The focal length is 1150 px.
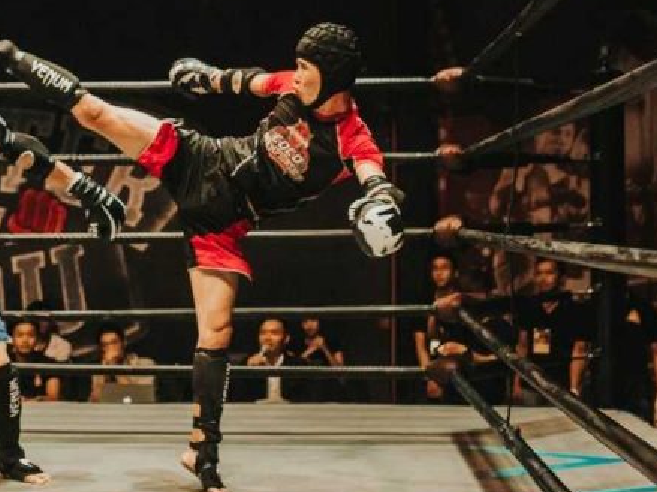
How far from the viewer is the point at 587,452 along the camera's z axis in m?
3.35

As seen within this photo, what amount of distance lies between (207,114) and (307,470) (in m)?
4.34

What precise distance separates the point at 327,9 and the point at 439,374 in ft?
14.1

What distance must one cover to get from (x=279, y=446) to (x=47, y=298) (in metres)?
4.35

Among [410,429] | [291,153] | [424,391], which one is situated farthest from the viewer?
[424,391]

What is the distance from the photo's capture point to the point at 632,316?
610cm

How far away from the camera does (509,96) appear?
7.39 m

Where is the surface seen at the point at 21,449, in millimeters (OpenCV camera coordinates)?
(-855, 568, 3158)

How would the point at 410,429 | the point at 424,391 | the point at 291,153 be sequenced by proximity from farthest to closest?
1. the point at 424,391
2. the point at 410,429
3. the point at 291,153

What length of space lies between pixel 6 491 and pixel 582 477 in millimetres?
1475

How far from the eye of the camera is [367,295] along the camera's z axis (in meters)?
7.35

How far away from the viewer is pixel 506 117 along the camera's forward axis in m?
7.56

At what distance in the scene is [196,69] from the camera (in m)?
3.22

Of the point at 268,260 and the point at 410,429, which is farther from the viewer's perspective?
the point at 268,260

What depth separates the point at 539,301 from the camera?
12.5 feet

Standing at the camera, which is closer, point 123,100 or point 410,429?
point 410,429

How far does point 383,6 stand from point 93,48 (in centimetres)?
188

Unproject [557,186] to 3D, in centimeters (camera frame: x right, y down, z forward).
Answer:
(149, -40, 770)

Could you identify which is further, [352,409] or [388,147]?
[388,147]

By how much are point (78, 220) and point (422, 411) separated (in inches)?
154

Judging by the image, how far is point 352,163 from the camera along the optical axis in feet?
10.00

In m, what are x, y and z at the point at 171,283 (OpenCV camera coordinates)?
(-1.02, 0.24, 7.40)

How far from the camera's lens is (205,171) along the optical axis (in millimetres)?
3135
